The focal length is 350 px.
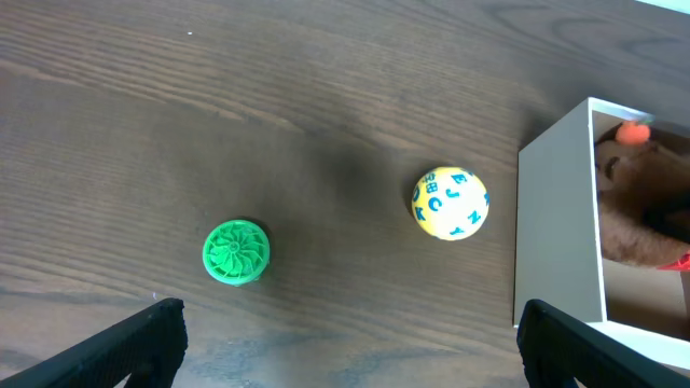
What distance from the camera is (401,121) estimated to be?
0.378 metres

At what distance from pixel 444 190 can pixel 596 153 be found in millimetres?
149

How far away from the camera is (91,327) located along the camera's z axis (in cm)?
26.4

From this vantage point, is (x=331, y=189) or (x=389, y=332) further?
(x=331, y=189)

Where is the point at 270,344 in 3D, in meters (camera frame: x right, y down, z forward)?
(-0.063, 0.121, 0.280)

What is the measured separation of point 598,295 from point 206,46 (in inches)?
16.34

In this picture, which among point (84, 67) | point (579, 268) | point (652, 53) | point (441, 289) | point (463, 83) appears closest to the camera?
point (579, 268)

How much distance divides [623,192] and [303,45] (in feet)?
1.131

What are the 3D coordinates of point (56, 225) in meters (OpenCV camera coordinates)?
(-0.241, 0.026, 0.286)

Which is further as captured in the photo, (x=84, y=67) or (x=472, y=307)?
(x=84, y=67)

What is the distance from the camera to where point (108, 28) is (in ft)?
1.193

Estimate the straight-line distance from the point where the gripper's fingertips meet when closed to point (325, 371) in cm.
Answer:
21.4

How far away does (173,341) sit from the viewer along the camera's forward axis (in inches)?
3.54

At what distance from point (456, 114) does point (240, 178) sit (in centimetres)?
24.3

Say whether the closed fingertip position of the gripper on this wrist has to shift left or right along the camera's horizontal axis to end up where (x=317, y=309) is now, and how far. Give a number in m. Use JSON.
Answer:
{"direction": "left", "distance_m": 0.025}

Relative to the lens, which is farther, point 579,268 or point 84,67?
point 84,67

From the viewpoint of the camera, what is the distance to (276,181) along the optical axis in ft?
1.086

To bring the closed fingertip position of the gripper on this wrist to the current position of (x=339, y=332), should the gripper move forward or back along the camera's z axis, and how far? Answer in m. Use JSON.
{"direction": "forward", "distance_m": 0.196}

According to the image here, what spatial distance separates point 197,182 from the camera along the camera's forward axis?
319 mm

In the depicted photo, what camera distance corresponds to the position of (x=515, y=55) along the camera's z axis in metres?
0.443

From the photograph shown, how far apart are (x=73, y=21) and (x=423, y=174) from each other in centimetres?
39.6

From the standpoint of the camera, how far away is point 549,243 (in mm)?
293

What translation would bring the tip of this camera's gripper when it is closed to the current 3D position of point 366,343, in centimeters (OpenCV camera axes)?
(1.6, 9.1, 19.7)

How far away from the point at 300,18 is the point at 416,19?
14.6cm

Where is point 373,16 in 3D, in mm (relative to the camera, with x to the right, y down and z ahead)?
(31, -218, 428)

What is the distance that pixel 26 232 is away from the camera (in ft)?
0.922

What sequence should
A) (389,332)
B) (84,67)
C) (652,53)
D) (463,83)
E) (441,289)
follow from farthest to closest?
(652,53)
(463,83)
(84,67)
(441,289)
(389,332)
